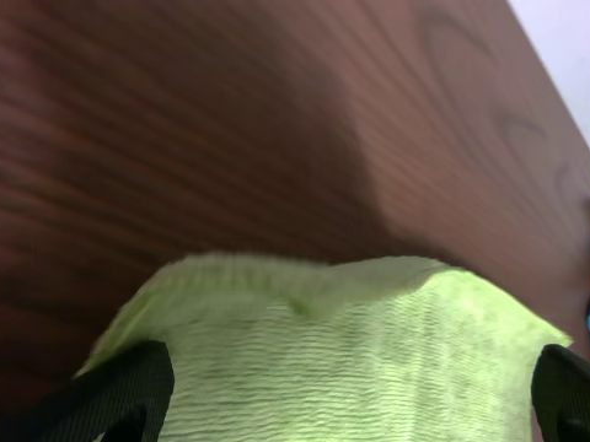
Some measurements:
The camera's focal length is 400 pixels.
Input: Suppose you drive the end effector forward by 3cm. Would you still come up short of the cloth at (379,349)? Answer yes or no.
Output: Yes
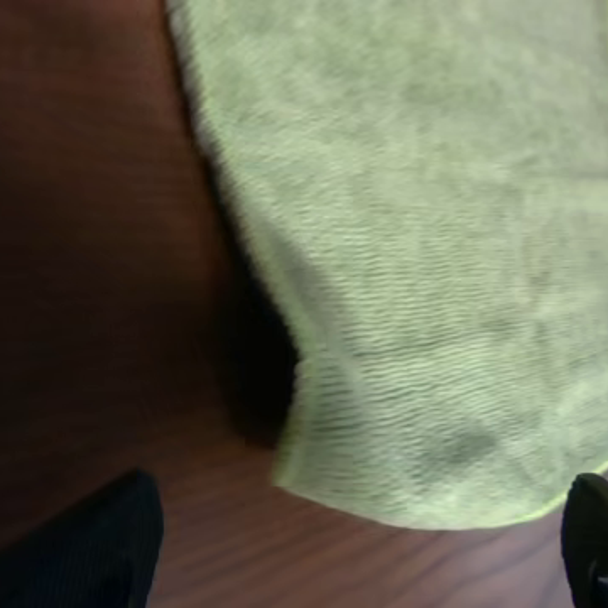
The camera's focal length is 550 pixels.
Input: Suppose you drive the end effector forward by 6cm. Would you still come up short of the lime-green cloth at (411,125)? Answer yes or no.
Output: Yes
